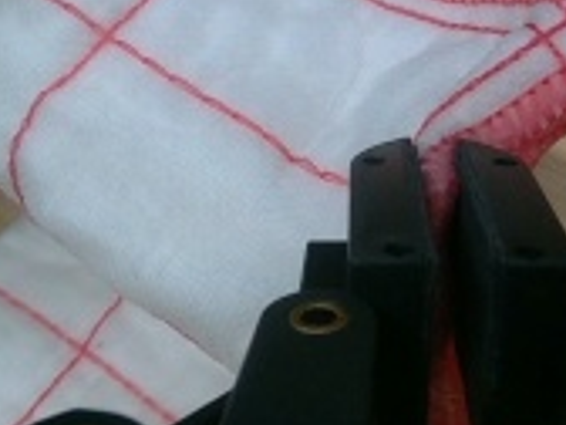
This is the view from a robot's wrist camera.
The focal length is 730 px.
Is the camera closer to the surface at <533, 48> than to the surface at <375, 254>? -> No
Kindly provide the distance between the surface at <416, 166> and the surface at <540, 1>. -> About 0.033 metres
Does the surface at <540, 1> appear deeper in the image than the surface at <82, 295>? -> No
